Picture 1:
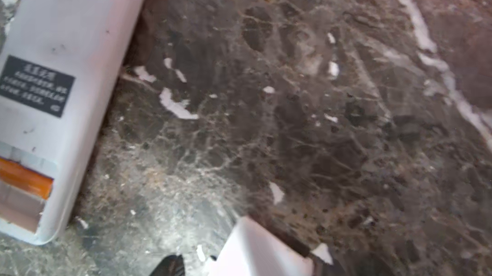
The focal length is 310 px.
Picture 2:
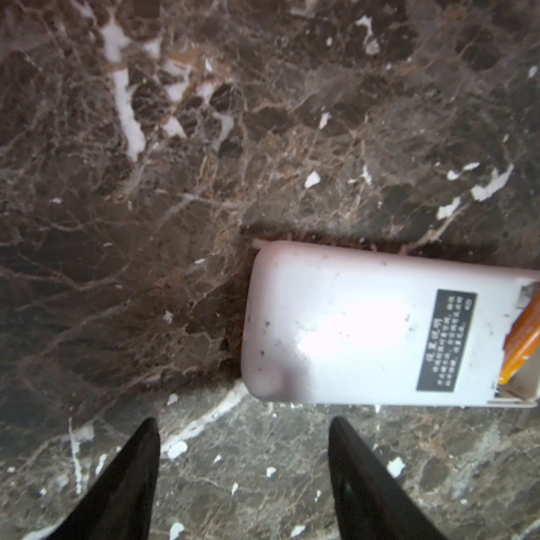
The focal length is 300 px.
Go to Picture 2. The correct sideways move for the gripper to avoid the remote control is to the left.
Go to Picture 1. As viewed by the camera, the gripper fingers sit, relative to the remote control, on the right.
